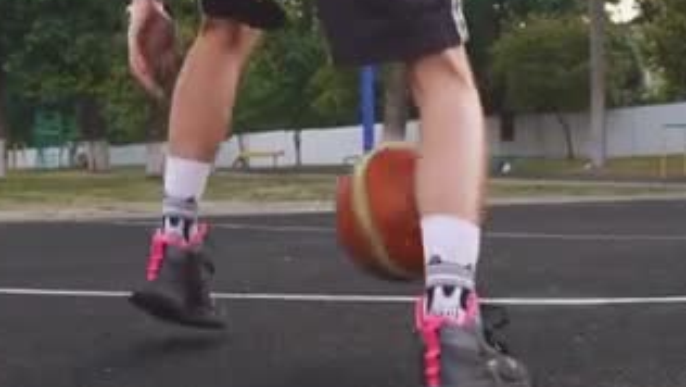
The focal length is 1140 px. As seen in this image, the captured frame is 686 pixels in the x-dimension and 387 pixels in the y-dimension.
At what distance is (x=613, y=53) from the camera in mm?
40786

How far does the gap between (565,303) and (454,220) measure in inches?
54.8

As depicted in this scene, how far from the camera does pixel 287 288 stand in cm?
421

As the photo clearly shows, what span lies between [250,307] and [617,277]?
5.21 ft

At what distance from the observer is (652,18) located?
3773 cm

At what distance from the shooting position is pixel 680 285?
402 cm

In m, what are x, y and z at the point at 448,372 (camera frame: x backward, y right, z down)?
(-2.05, 0.19, 0.32)

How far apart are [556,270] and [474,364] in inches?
109

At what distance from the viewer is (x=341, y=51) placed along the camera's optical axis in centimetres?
229

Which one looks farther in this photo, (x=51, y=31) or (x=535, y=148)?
(x=535, y=148)

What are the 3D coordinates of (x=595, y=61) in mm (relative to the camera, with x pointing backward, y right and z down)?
(-27930, 6241, -3239)

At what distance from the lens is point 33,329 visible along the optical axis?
3243mm

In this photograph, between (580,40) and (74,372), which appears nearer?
(74,372)

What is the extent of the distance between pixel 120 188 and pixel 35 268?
1555 centimetres

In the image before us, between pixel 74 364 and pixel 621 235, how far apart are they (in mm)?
4990

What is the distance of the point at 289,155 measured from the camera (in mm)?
62073

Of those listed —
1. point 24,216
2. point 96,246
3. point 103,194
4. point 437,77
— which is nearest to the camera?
point 437,77

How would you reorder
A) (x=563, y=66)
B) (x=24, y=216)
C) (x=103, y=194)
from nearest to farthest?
1. (x=24, y=216)
2. (x=103, y=194)
3. (x=563, y=66)

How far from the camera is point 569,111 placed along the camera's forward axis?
41291 mm

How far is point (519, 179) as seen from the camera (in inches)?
1021

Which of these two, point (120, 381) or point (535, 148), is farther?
point (535, 148)

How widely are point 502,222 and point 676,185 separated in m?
11.4

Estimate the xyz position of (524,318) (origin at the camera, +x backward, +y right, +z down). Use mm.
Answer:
(-3250, 514, 353)
